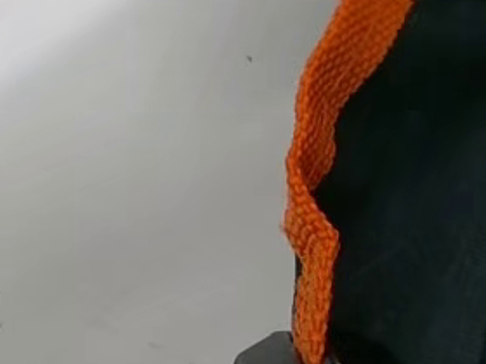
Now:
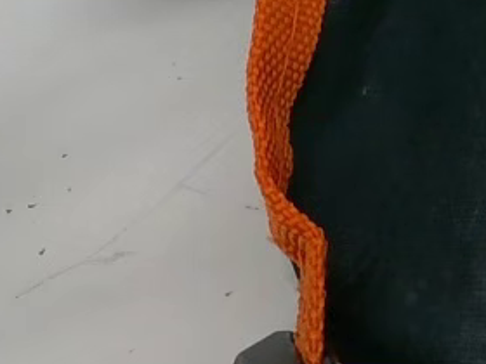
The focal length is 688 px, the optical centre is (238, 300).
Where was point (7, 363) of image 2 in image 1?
out of view
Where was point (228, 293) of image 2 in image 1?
out of view
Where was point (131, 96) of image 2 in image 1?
[59, 237]
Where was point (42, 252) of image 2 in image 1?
out of view
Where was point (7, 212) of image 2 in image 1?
out of view
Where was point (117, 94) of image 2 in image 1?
[47, 235]
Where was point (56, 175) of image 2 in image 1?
out of view
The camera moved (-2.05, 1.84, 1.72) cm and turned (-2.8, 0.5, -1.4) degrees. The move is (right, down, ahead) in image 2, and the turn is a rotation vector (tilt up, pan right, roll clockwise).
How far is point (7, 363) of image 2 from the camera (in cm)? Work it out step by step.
Match in image 1: out of view, so can't triangulate
Estimated depth ≈ 12.4 cm
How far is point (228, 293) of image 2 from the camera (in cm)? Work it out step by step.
Match in image 1: out of view, so can't triangulate
Estimated depth ≈ 11.6 cm
